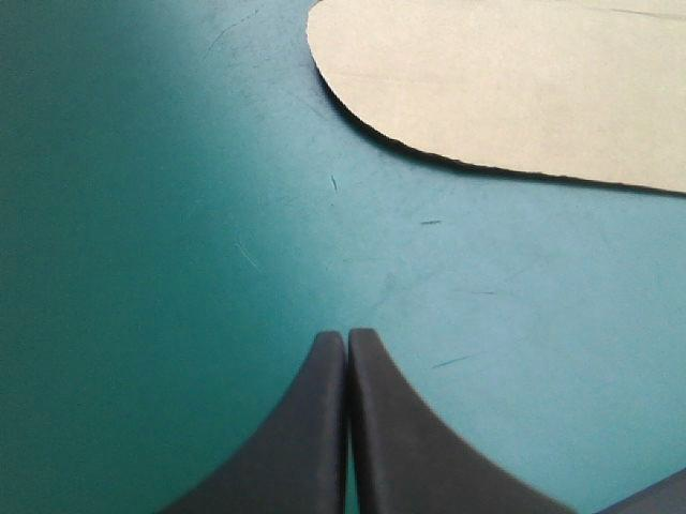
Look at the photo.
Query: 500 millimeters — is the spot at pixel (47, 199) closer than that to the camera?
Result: yes
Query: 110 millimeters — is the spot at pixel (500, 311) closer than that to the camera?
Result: no
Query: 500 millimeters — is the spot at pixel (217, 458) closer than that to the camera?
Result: yes
